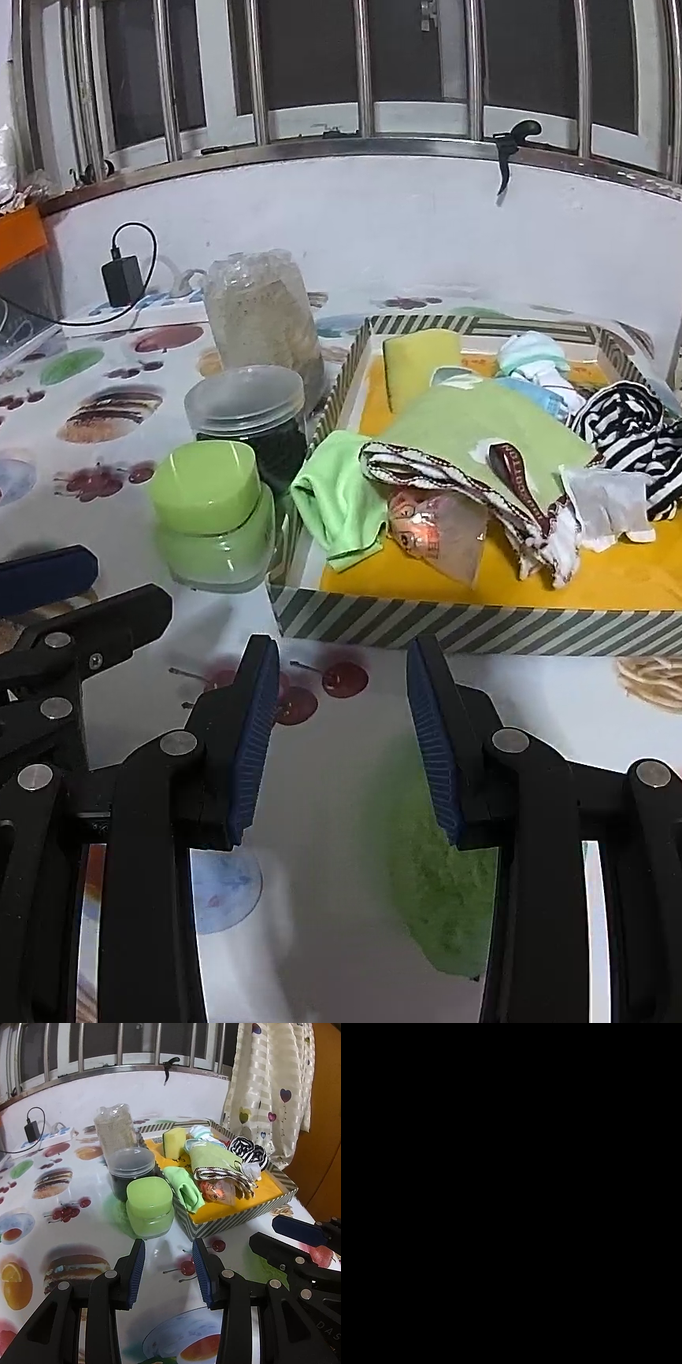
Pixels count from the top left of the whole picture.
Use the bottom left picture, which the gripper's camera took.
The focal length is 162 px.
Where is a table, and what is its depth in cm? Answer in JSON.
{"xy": [37, 1233], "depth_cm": 18.4}
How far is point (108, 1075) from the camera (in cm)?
41.7
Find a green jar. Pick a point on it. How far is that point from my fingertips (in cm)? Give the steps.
Where the fingertips would meet: pixel (167, 1243), depth ≈ 13.1 cm
Green jar: pixel (150, 1204), depth ≈ 16.1 cm
Forward = object depth - fingertip depth = 16.1 - 13.1 = 3.0 cm
Right of the fingertips ≈ -1.7 cm
Down from the fingertips ≈ -3.2 cm
Total distance = sqrt(forward^2 + right^2 + down^2) = sqrt(3.0^2 + (-1.7)^2 + (-3.2)^2) = 4.7 cm
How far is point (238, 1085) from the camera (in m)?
0.527
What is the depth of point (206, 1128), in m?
0.364
